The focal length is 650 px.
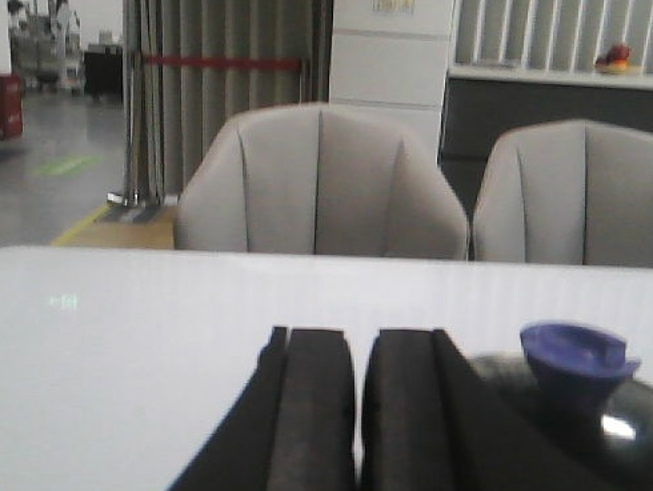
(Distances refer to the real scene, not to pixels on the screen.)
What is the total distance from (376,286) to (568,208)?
1.806ft

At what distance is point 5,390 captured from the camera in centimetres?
54.6

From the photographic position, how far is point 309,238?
3.831 feet

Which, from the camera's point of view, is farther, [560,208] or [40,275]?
[560,208]

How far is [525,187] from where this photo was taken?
115.5 centimetres

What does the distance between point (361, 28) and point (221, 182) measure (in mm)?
2141

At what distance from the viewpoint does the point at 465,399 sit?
9.1 centimetres

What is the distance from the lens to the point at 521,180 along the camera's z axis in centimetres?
115.3

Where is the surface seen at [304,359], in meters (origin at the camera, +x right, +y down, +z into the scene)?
(-0.003, 0.018, 0.103)

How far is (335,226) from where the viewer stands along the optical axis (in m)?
1.16

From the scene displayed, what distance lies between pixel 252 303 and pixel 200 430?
242 millimetres

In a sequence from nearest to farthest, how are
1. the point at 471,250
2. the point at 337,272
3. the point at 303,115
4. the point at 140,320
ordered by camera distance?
the point at 140,320 < the point at 337,272 < the point at 471,250 < the point at 303,115

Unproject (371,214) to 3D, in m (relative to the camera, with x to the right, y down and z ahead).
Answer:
(0.078, -0.055, 1.144)

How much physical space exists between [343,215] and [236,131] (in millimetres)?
234

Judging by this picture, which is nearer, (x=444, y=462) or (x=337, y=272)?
(x=444, y=462)

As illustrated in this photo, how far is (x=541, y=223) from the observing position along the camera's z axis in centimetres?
116.3

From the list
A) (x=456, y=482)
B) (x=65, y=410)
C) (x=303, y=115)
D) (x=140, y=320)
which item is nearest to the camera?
(x=456, y=482)

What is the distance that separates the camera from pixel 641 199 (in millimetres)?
1159

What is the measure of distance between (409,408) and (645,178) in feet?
3.97

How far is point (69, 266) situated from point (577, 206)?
86.2 centimetres

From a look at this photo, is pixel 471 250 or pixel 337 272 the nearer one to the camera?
pixel 337 272

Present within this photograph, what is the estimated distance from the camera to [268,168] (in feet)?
3.70

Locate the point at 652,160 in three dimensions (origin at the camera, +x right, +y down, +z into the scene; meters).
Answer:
(0.586, -0.152, 1.157)
